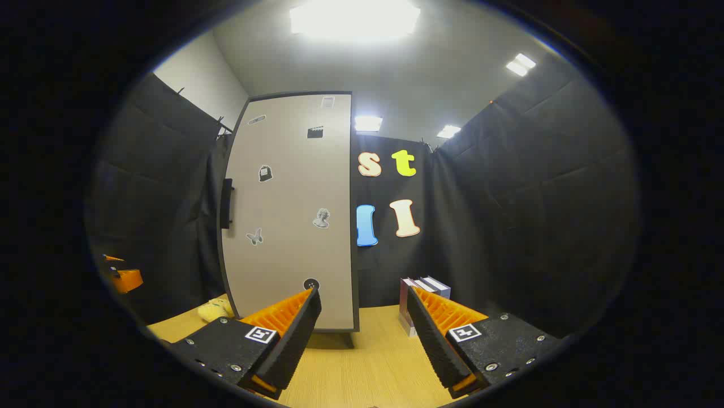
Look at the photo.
Prompt: Please report the distance between the lens and the spot at (408,213). Answer in a sentence.
Response: From the viewpoint of this photo, the spot at (408,213) is 1285 millimeters away.

Prompt: How far does the camera sit from the spot at (228,188)? Answer in a sentence.
Response: Relative to the camera, the spot at (228,188) sits at a depth of 395 millimeters.

Prompt: Next, the distance between the spot at (408,213) and the spot at (354,329). Answer in a sentence.
Response: As the crow flies, the spot at (408,213) to the spot at (354,329) is 1010 millimeters.

Prompt: Give the depth of the spot at (354,329) relative to the camera. Answer in a sentence.
Response: From the lens, the spot at (354,329) is about 402 millimeters away.

Prompt: How far away from the viewer does the spot at (306,214) sit? Answer in a sentence.
Response: Relative to the camera, the spot at (306,214) sits at a depth of 431 millimeters.

Prompt: Judging from the image, how far is the spot at (320,130) from the spot at (306,214)? Answer in a sentence.
Response: The real-world distance between the spot at (320,130) and the spot at (306,214) is approximately 269 millimeters.

Prompt: The spot at (320,130) — depth? Answer in a sentence.
Response: Along the camera's viewing axis, the spot at (320,130) is 461 millimeters out.

